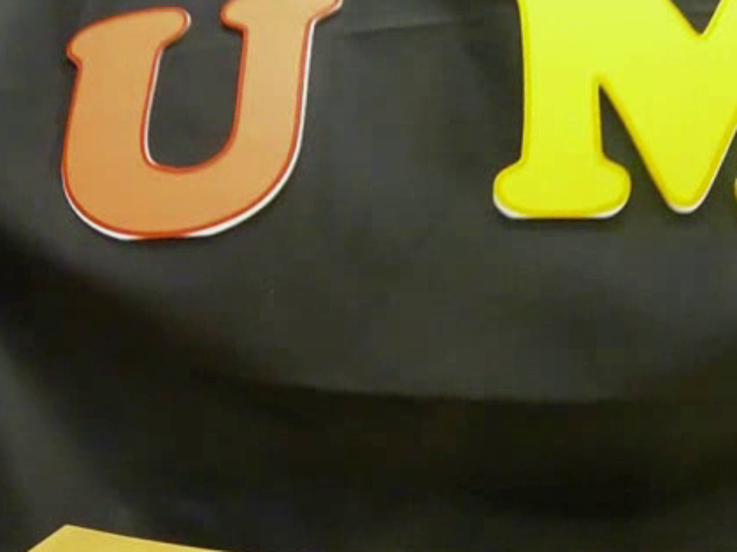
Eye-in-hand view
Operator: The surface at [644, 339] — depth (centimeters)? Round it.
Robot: 41 cm
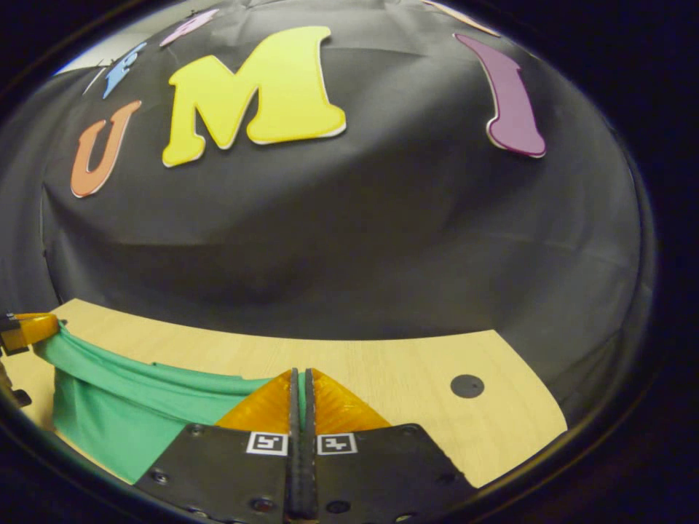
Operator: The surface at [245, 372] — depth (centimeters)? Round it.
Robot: 29 cm
